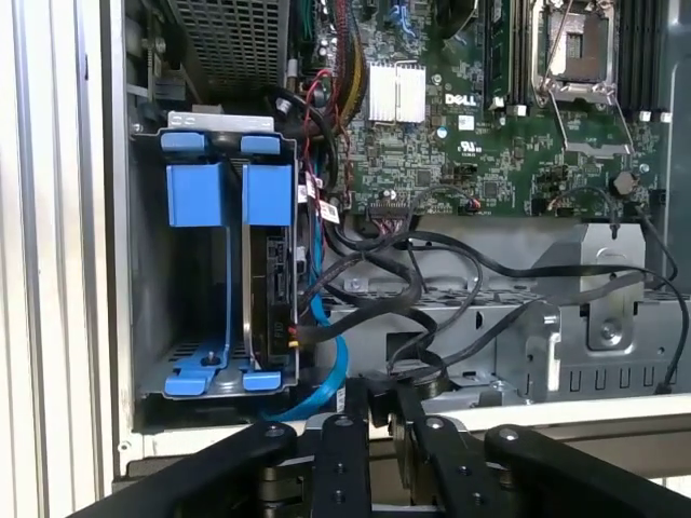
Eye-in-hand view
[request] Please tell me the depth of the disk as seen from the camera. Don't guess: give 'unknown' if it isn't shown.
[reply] 19.5 centimeters
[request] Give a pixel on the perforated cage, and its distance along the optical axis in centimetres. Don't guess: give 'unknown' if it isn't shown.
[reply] (x=232, y=37), 21.7 centimeters
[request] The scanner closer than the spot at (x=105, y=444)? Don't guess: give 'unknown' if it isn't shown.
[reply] unknown
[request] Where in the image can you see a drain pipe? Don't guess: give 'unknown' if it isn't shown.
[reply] unknown
